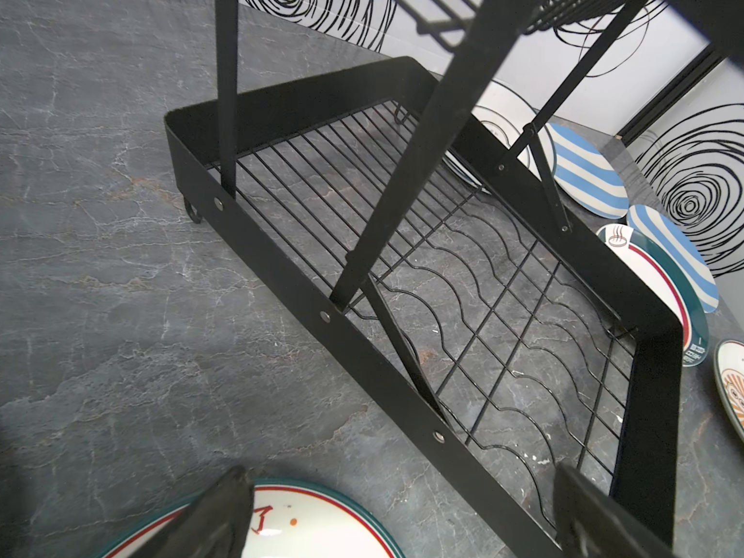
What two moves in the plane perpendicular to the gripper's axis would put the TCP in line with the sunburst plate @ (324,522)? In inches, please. Left 1.8 inches, down 4.1 inches.
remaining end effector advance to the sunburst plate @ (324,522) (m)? ~0.047 meters.
